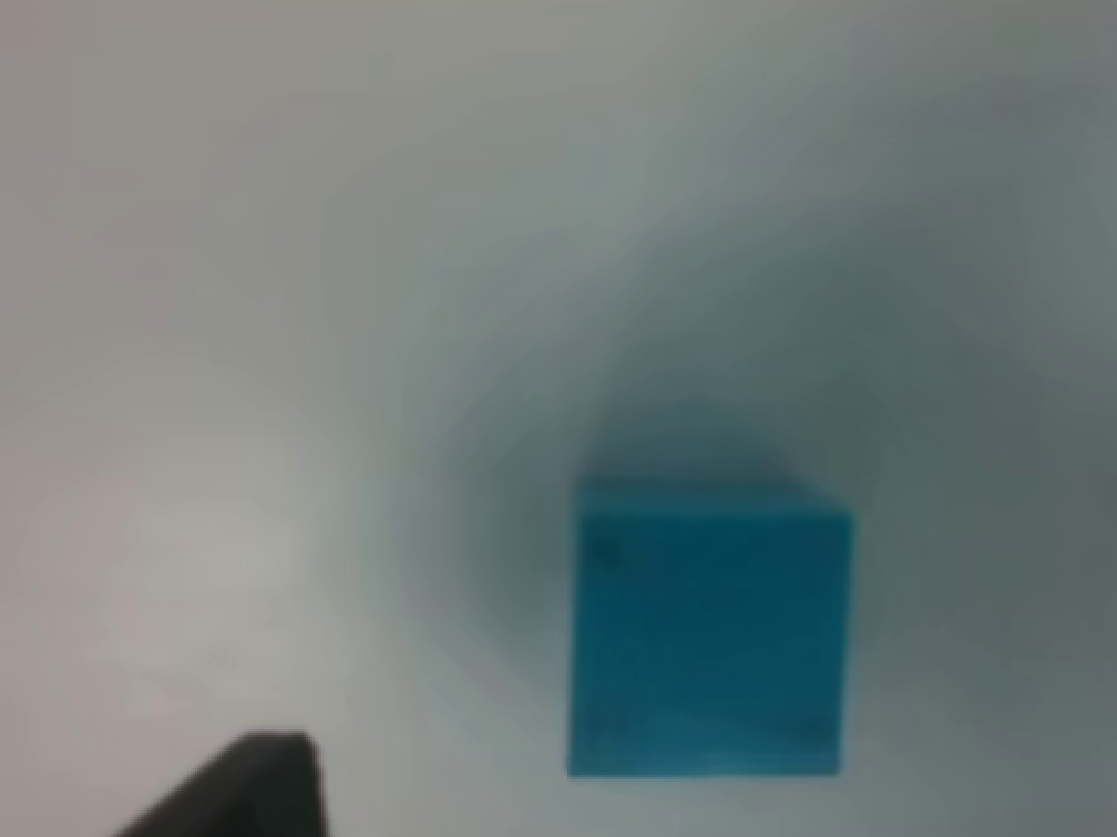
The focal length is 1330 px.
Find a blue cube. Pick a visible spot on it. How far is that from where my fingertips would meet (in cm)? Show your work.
Where the fingertips would meet: pixel (756, 791), depth ≈ 12.0 cm
Blue cube: pixel (712, 585), depth ≈ 18.6 cm
Forward = object depth - fingertip depth = 18.6 - 12.0 = 6.6 cm
Right of the fingertips ≈ -0.4 cm
Down from the fingertips ≈ -1.2 cm
Total distance = √(forward² + right² + down²) = √(6.6² + (-0.4)² + (-1.2)²) = 6.7 cm
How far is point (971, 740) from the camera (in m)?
0.233
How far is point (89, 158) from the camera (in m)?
0.213
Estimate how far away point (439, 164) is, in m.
0.219
